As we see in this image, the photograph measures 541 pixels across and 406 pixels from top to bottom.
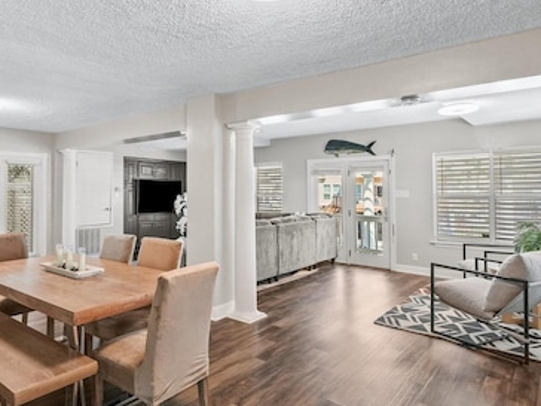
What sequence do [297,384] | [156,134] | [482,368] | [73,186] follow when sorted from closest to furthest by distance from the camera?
[297,384]
[482,368]
[156,134]
[73,186]

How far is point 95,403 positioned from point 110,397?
37cm

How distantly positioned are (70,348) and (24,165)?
4940mm

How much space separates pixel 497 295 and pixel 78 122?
518 cm

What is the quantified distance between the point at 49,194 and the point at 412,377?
577 centimetres

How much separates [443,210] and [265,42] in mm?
5123

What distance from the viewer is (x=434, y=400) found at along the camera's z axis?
9.50 feet

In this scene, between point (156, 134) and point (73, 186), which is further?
point (73, 186)

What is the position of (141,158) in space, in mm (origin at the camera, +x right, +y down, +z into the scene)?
(-2857, -989, 8272)

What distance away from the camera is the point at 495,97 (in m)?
4.61

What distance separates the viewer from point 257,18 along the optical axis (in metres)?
2.34

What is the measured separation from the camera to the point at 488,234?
21.9ft

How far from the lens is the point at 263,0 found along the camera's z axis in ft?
6.55

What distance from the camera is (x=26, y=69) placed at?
285 cm

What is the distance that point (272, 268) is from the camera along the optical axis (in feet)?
18.9

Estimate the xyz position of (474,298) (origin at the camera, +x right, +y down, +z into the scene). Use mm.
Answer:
(1691, 803, 3894)

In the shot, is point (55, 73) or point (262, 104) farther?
point (262, 104)

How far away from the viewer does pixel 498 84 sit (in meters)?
3.02

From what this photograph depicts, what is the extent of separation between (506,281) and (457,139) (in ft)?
11.8

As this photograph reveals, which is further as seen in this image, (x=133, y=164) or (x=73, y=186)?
(x=133, y=164)

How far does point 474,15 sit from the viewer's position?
101 inches

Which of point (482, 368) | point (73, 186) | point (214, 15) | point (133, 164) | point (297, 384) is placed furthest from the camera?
point (133, 164)

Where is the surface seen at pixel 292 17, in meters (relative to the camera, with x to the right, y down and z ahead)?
(0.11, -1.10, 2.35)
